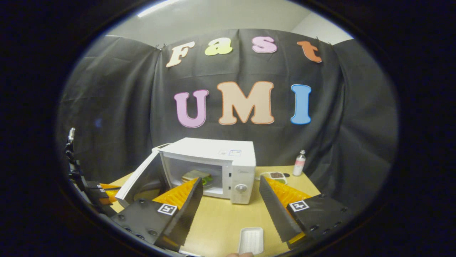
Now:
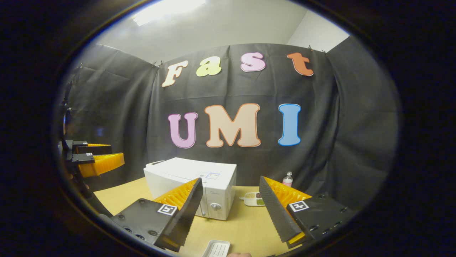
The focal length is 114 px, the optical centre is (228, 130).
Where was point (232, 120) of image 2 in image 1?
[246, 96]
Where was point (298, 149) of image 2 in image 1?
[308, 128]
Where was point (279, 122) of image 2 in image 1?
[291, 101]
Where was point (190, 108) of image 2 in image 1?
[199, 85]
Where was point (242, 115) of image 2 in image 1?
[256, 92]
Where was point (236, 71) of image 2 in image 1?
[248, 52]
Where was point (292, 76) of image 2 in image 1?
[302, 60]
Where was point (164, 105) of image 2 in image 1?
[169, 84]
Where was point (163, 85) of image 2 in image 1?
[167, 65]
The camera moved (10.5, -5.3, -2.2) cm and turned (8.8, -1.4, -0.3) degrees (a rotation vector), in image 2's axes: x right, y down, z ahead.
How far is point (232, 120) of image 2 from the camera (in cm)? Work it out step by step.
Match in image 1: (246, 96)
Lens distortion: too large to triangulate
Depth ≈ 74.2 cm
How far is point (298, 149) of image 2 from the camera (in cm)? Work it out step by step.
Match in image 1: (308, 128)
Lens distortion: too large to triangulate
Depth ≈ 65.1 cm
